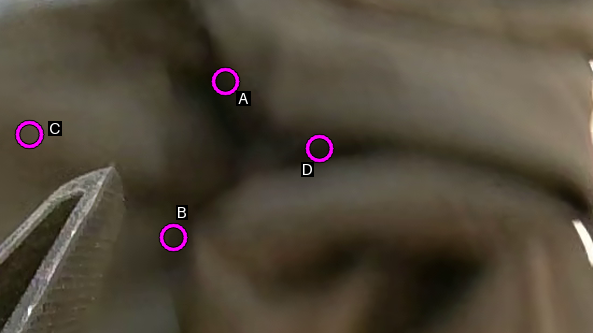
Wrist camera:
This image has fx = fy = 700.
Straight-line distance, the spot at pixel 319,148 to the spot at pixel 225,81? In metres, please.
Just about 0.032 m.

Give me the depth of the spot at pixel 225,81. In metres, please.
It's roughly 0.194 m from the lens.

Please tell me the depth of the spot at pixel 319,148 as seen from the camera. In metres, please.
0.186 m or so.

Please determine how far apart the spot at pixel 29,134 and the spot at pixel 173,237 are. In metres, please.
Straight line: 0.043 m.

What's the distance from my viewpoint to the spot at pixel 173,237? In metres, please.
About 0.182 m.

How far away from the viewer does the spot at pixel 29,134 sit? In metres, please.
Approximately 0.168 m.

